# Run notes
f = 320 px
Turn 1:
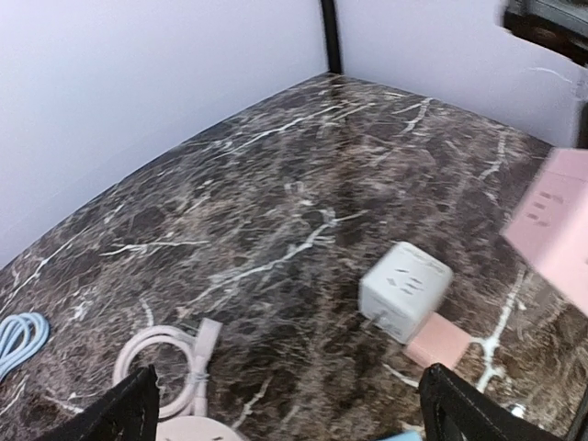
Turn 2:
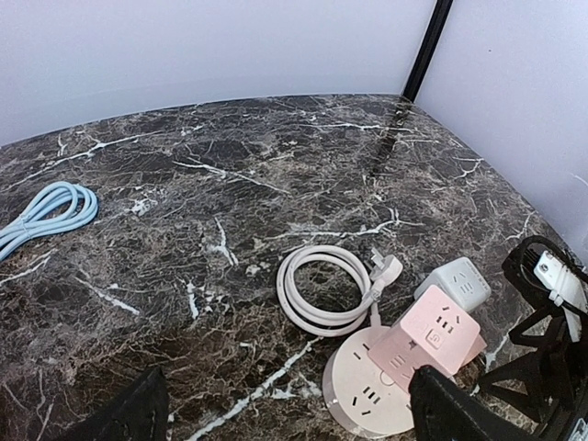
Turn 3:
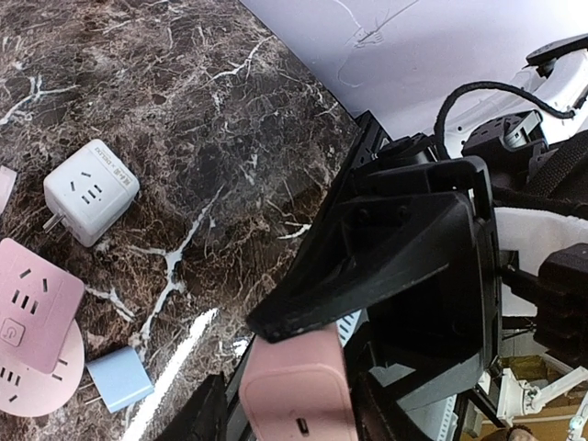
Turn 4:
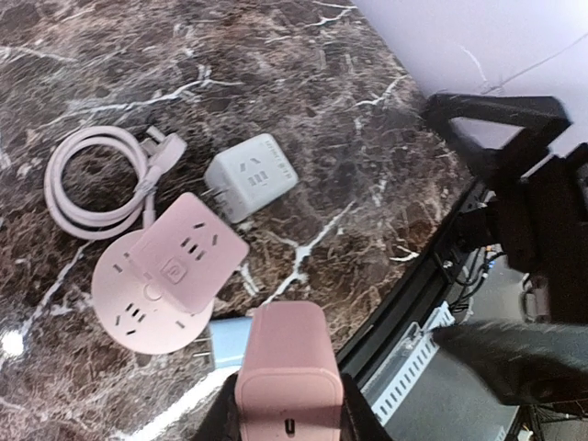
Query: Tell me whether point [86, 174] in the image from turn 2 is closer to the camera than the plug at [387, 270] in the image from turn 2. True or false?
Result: false
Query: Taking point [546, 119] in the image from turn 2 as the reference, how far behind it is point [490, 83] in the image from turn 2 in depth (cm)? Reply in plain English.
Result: About 10.3 centimetres.
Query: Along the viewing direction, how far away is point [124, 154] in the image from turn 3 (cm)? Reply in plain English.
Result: 27.5 centimetres or so.
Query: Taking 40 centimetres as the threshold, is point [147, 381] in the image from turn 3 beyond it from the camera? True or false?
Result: false
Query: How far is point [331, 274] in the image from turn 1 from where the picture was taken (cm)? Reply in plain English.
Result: Looks like 31.4 centimetres.
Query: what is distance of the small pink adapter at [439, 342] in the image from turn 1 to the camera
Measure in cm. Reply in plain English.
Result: 21.6 centimetres from the camera.
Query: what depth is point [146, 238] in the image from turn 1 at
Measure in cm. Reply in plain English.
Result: Approximately 40.1 centimetres.
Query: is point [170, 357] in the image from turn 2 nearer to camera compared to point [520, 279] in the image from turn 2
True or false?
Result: false
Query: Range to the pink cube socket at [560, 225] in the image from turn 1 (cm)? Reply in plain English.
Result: 9.3 centimetres, roughly.
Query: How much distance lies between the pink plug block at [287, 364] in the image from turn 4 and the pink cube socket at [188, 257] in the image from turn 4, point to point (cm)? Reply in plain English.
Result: It's about 13.3 centimetres.
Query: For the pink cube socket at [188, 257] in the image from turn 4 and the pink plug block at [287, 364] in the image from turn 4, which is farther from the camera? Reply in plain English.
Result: That's the pink cube socket.
